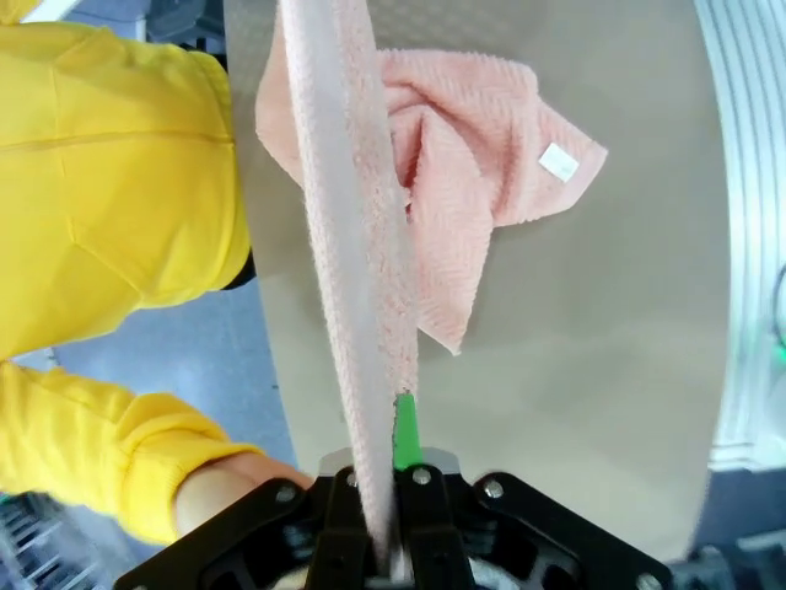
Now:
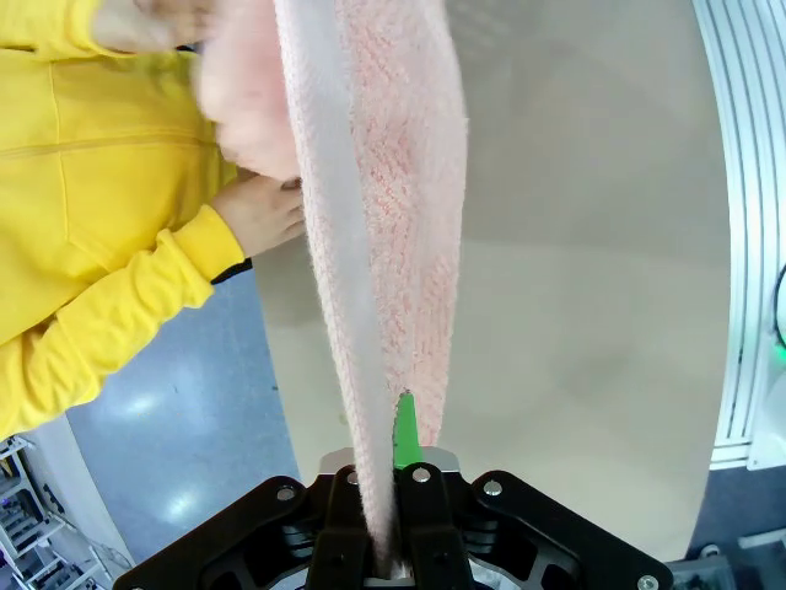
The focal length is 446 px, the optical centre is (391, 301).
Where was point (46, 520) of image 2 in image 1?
[43, 518]
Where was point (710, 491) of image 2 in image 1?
[712, 492]
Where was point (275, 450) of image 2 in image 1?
[275, 448]
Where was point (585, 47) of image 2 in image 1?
[585, 45]
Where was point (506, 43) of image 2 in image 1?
[507, 41]
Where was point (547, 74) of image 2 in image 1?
[547, 72]
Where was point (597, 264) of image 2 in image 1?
[597, 263]
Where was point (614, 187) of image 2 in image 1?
[614, 185]
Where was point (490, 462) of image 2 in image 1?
[491, 463]
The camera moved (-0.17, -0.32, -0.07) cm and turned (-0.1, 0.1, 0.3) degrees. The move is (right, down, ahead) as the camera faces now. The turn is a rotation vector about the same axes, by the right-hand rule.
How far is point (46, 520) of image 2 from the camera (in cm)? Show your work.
In image 1: (43, 518)
Lens distortion: too large to triangulate
Depth ≈ 309.3 cm
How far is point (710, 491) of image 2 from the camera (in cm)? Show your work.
In image 1: (712, 492)
Lens distortion: too large to triangulate
Depth ≈ 126.6 cm
